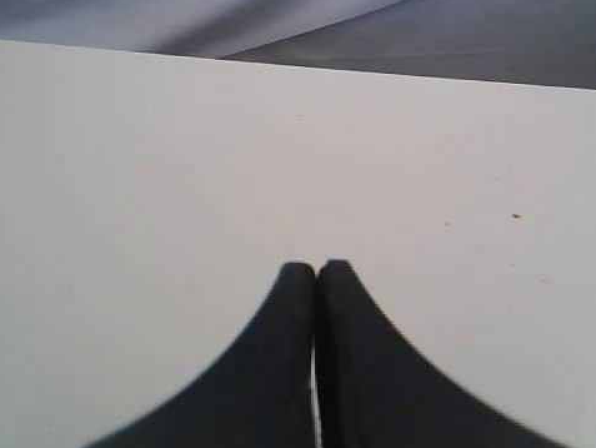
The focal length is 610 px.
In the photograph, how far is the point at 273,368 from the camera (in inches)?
3.38

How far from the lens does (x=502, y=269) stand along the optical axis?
40.7 cm

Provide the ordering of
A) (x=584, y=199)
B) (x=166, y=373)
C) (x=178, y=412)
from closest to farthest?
(x=178, y=412) < (x=166, y=373) < (x=584, y=199)

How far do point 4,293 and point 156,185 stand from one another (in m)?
0.133

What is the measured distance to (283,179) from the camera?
482 mm

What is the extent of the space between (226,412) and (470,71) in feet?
3.567

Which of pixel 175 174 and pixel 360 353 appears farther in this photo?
pixel 175 174

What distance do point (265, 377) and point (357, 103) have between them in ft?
1.739

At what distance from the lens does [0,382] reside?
330mm

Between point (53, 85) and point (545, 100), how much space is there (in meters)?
0.488

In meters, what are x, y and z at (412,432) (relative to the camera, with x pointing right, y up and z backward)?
(0.013, -0.023, -0.070)

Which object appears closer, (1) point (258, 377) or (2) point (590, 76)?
(1) point (258, 377)

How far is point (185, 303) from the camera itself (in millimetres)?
375

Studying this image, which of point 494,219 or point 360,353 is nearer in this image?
point 360,353

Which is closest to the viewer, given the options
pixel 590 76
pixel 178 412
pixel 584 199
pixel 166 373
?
pixel 178 412

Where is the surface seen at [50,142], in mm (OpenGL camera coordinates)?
(-206, 69, -515)

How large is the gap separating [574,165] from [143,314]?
36.7 cm

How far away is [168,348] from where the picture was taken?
1.145 feet

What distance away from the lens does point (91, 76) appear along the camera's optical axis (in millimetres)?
619

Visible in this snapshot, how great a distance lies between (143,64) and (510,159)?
15.20 inches

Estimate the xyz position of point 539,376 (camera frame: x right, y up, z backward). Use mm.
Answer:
(130, -81, -341)

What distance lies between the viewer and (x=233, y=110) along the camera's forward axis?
0.571 meters

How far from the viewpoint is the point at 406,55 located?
106.3 cm
